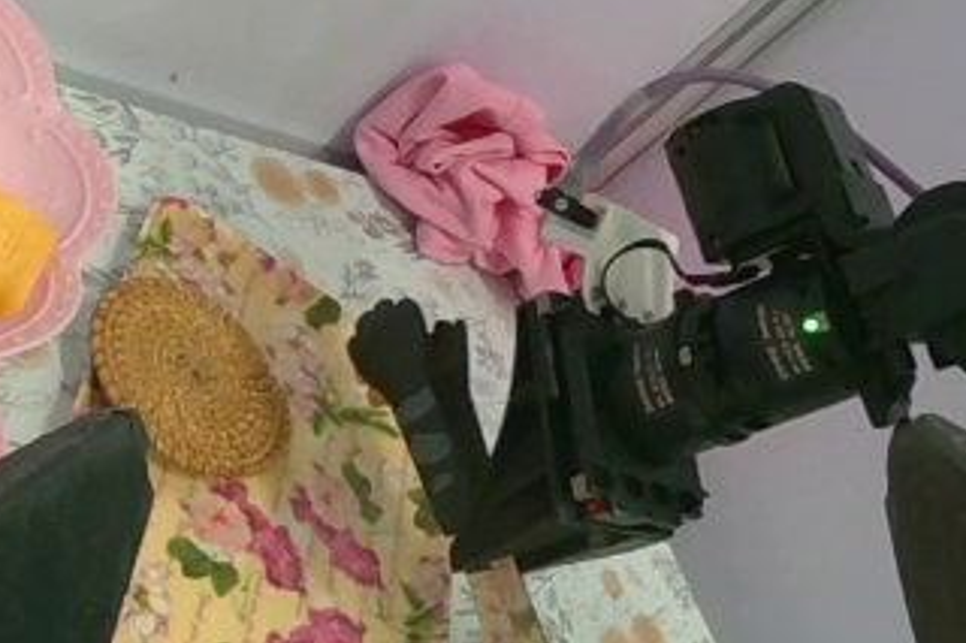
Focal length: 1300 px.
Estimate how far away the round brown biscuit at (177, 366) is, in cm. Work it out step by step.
True size: about 10.9 cm
Edge pixels: (108, 292), (265, 460)
Apparent size = sqrt((265 - 108)^2 + (460 - 292)^2) = 230 px
Distance from the camera = focal length * true size / apparent size = 1300 * 10.9 / 230 = 61.6 cm
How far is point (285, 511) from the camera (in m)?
0.625
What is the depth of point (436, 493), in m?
0.592
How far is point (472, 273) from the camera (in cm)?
91.1
